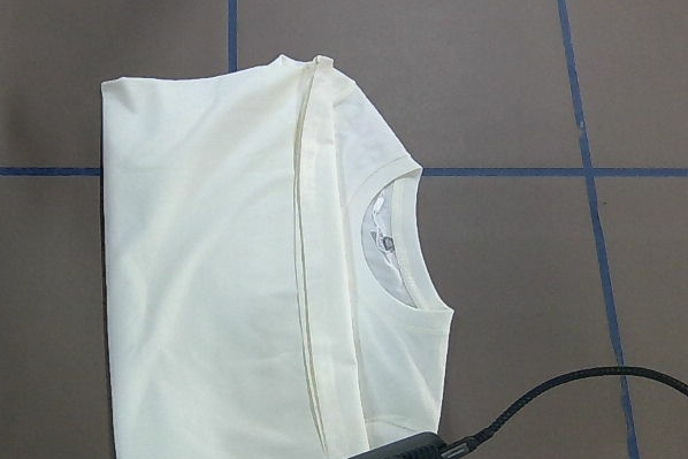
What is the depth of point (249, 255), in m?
0.853
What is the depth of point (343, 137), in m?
0.908
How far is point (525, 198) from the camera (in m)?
0.891
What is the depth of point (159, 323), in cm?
81.8
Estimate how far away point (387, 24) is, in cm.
97.4
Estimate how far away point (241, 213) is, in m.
0.866
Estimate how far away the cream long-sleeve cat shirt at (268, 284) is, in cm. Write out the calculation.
Actual size ~ 34.0 cm
Opposite edges: (107, 304), (428, 265)
Apparent size = sqrt((428 - 107)**2 + (304 - 265)**2) = 323 px
Focal length ~ 800 px
Depth = focal length * actual size / apparent size = 800 * 34.0 / 323 = 84.2 cm
